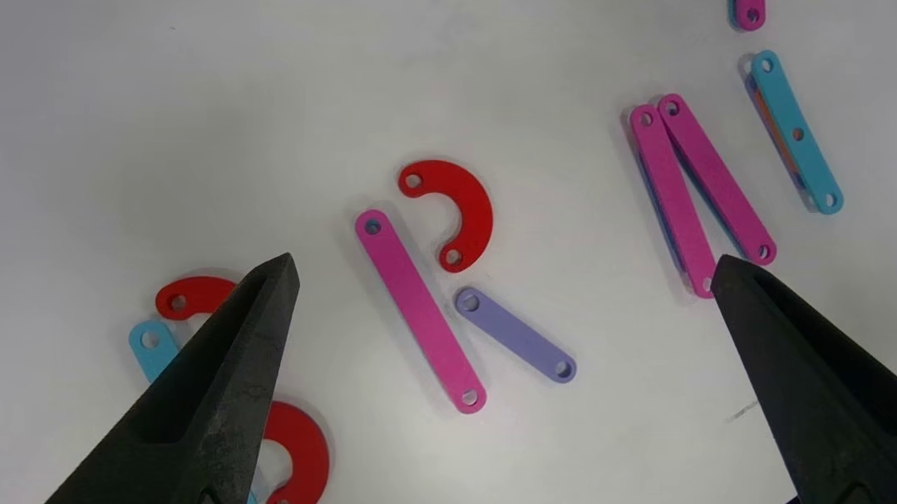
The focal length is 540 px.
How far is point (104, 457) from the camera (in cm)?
7.3
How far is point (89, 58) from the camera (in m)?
0.29
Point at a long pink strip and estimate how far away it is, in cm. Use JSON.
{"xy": [644, 119], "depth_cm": 34.1}
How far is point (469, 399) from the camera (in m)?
0.32
